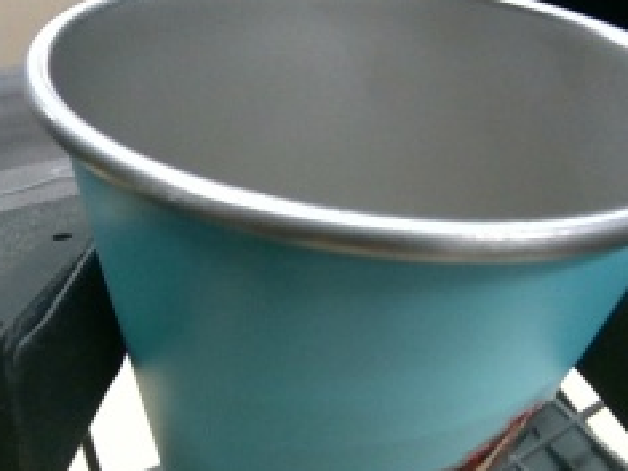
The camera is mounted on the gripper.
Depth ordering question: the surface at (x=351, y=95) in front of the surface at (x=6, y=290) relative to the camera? no
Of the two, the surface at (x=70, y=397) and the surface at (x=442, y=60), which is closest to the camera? the surface at (x=70, y=397)
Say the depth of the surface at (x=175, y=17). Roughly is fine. 9 centimeters
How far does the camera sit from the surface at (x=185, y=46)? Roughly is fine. 9 centimeters
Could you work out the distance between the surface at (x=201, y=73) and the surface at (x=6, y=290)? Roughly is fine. 5 centimeters
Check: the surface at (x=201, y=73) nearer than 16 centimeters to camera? yes
